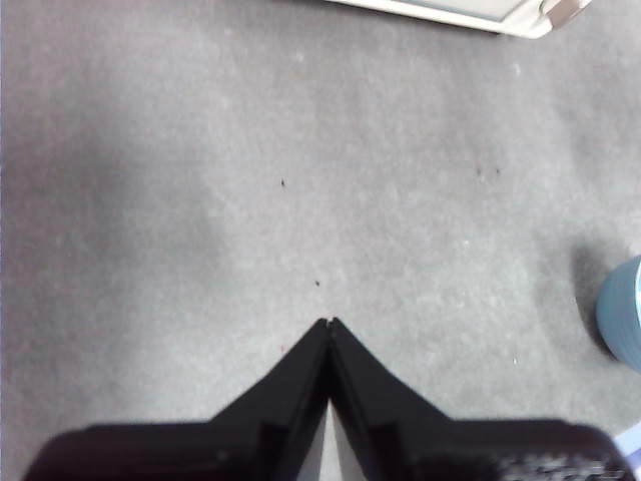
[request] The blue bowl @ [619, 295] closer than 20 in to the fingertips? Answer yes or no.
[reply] yes
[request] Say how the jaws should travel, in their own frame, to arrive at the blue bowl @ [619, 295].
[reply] 9.8 in to the right; 4.3 in down; 9.3 in forward
